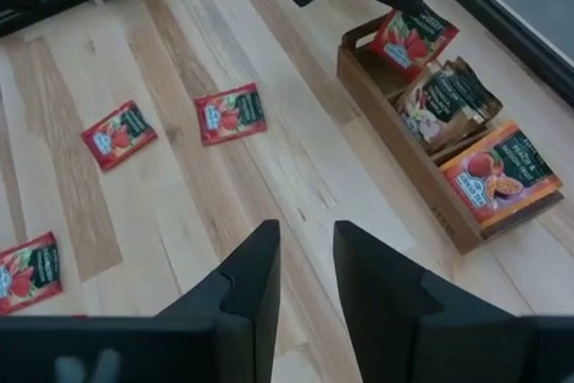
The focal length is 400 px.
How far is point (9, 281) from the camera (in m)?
0.394
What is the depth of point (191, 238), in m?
0.399
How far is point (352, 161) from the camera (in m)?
0.418
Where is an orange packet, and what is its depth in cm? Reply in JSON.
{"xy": [500, 175], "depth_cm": 33.1}
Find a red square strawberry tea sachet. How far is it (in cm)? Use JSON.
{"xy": [120, 134], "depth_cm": 46.3}
